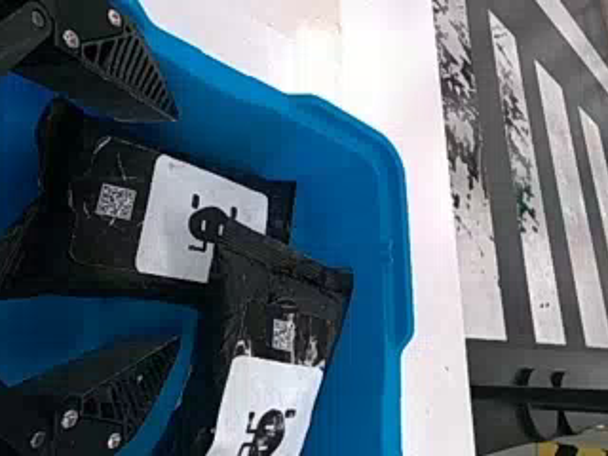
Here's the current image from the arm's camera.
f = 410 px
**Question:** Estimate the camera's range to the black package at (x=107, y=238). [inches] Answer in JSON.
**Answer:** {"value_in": 6.9}

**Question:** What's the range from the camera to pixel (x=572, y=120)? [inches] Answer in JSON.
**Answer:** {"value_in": 137.2}

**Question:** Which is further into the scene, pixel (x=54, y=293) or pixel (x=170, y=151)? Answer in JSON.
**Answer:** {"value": "pixel (x=170, y=151)"}

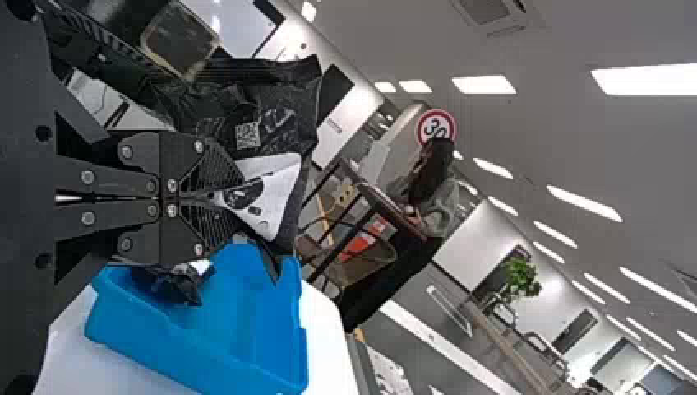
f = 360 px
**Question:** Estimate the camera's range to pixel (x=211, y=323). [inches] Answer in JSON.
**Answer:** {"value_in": 18.3}

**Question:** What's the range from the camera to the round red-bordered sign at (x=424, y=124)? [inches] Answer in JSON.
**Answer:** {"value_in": 144.0}

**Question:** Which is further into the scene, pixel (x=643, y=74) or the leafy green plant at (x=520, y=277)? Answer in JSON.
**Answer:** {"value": "leafy green plant at (x=520, y=277)"}

